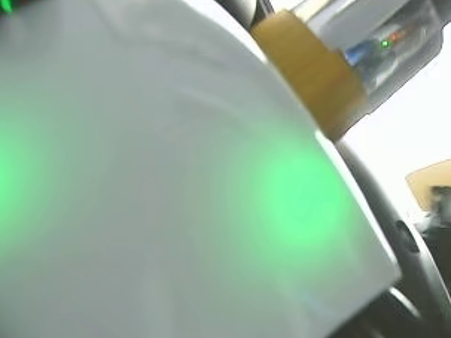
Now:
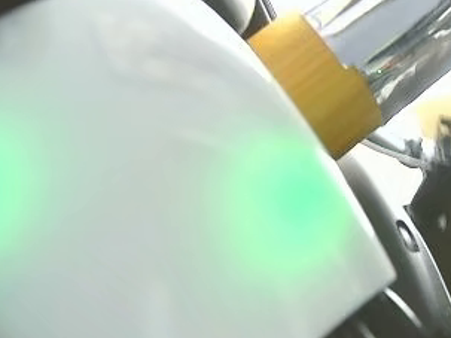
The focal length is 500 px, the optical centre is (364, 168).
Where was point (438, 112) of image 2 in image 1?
[429, 184]
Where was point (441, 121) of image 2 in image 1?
[433, 191]
